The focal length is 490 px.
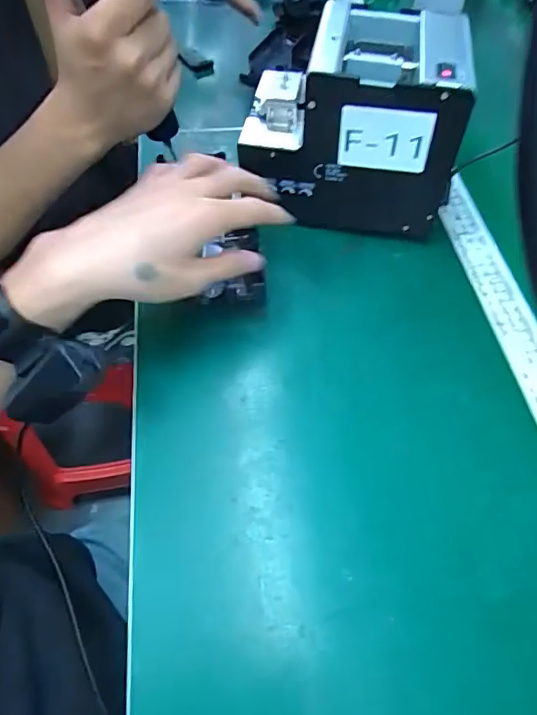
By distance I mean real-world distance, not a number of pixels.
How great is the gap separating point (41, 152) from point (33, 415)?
226 millimetres

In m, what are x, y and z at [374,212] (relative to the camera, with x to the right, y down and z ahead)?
(0.098, -0.132, 0.437)

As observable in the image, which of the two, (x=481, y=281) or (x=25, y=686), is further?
(x=481, y=281)

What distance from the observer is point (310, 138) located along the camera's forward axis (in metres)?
0.389

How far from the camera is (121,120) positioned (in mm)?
407

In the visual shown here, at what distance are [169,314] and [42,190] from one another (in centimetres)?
17.1

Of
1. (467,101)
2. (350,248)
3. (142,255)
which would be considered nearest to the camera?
(142,255)

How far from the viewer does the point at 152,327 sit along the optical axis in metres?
0.390

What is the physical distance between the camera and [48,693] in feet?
1.194

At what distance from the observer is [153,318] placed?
0.389 metres

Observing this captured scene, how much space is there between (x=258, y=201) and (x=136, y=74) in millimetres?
134

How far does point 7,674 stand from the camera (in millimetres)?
363

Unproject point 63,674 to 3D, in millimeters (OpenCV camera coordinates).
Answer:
(-146, 228, 371)

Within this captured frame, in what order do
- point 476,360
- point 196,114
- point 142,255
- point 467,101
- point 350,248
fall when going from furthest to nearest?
point 196,114 → point 350,248 → point 476,360 → point 467,101 → point 142,255

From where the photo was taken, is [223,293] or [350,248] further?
[350,248]

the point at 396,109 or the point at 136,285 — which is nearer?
the point at 136,285

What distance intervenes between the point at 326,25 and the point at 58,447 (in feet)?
3.311

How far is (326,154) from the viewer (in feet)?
1.295

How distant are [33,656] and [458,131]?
0.499 metres

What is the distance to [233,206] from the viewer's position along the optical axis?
1.125 ft

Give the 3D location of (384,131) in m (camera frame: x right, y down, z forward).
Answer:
(0.091, -0.174, 0.368)

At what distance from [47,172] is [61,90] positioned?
73 mm

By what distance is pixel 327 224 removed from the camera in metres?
0.460
